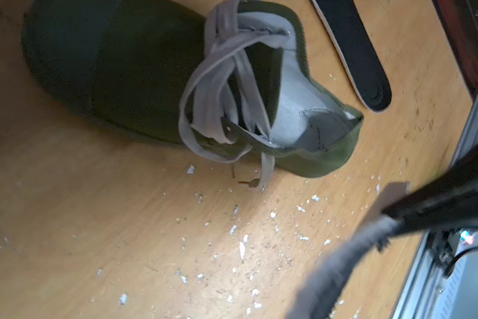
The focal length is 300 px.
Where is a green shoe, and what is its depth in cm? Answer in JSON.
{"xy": [207, 84], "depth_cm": 17.9}
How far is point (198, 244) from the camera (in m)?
0.253
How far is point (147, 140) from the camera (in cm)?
21.1
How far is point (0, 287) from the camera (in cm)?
17.7
